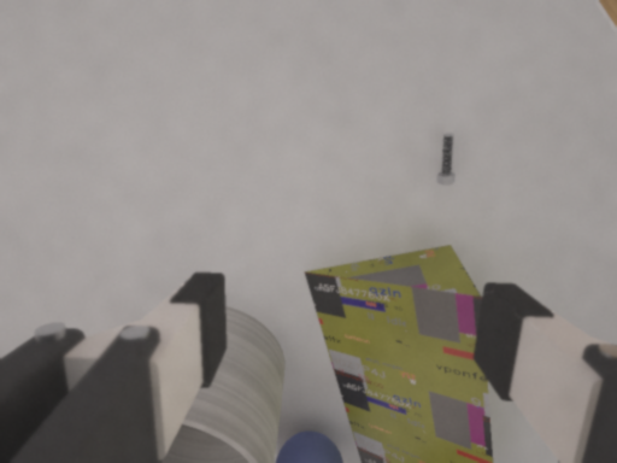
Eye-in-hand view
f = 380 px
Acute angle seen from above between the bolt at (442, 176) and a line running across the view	84 degrees
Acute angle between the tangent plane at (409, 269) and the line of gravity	0 degrees
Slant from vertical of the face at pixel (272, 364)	2 degrees
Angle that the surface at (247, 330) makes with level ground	88 degrees
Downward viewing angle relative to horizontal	64 degrees
